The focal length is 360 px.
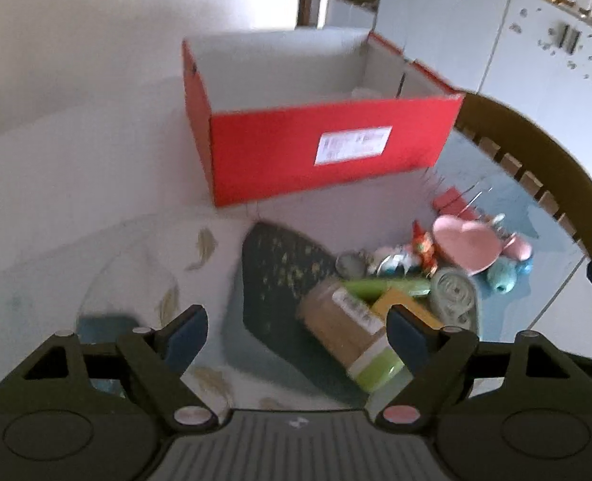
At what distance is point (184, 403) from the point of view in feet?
0.202

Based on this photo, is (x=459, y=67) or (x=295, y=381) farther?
(x=459, y=67)

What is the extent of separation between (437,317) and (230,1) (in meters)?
1.150

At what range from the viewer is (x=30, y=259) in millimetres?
270

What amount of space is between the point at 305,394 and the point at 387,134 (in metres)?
0.246

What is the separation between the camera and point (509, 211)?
0.370m

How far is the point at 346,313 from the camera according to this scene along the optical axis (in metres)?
0.225

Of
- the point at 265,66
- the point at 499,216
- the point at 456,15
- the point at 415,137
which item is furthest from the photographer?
the point at 456,15

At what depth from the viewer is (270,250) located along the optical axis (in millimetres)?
304

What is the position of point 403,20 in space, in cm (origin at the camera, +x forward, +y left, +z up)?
(192.5, -70.6, 143.1)

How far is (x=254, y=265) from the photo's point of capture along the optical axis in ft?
0.961

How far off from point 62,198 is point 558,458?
41.5cm

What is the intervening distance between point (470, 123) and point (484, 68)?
4.892 ft

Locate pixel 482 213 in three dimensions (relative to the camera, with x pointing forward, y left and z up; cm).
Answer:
(36.1, -20.9, 2.8)

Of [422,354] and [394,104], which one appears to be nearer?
[422,354]

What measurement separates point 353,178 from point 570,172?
14.59 inches

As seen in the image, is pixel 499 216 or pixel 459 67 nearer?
pixel 499 216

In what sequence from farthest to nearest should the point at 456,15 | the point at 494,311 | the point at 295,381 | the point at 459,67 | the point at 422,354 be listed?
the point at 459,67
the point at 456,15
the point at 494,311
the point at 295,381
the point at 422,354

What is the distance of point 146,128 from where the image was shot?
409 millimetres

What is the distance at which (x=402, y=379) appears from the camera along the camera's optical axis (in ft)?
0.777

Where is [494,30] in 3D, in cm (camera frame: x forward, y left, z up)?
(143.8, -106.5, 110.8)

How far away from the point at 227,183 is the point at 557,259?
367 mm

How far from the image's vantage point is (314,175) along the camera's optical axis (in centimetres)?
34.1
